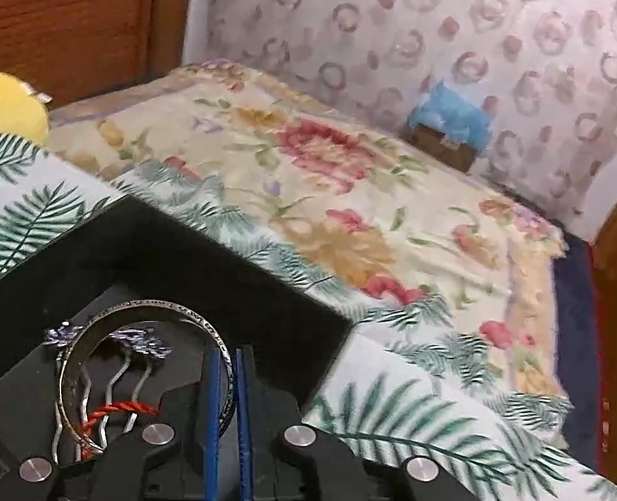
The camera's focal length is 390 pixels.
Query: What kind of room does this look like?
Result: A bedroom
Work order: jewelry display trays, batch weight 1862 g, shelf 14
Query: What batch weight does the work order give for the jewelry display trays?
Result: The work order gives a batch weight of 1862 g.
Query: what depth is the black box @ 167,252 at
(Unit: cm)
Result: 18
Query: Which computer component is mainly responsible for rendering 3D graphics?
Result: The GPU (graphics processor)
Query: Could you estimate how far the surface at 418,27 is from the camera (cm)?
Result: 159
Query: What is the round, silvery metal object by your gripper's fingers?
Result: A bangle or bracelet
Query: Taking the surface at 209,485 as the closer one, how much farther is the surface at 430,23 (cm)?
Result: 149
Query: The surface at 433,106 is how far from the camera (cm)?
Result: 172
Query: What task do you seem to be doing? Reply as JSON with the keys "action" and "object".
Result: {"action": "picking up or placing", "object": "metal bangle"}
